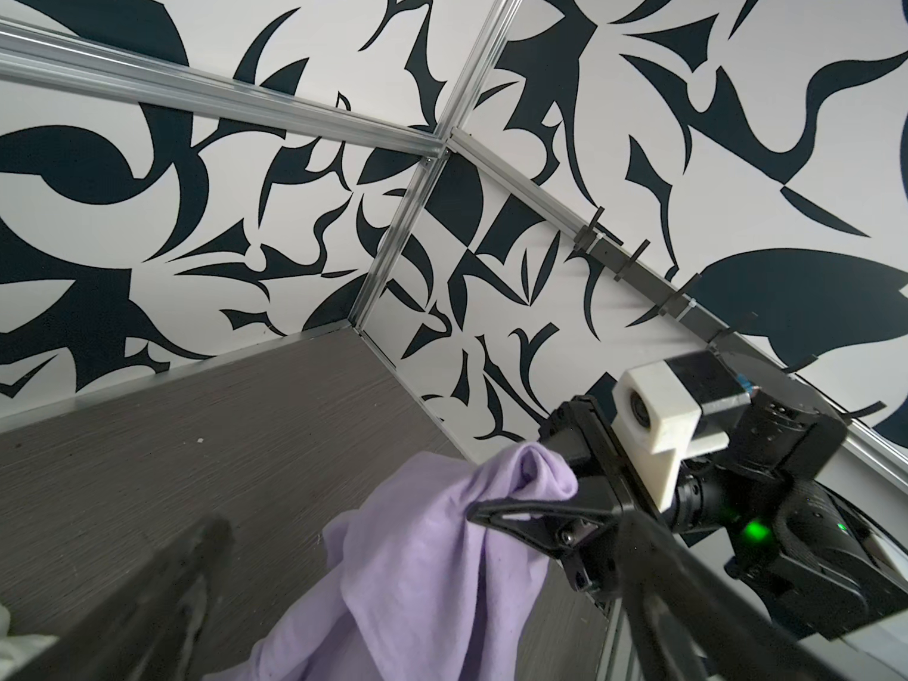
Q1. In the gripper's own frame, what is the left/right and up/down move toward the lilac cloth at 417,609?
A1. The sideways and vertical offset from the gripper's axis to the lilac cloth at 417,609 is 0.001 meters right and 0.159 meters down.

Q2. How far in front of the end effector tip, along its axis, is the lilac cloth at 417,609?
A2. The approach-axis offset between the TCP and the lilac cloth at 417,609 is 0.071 meters.

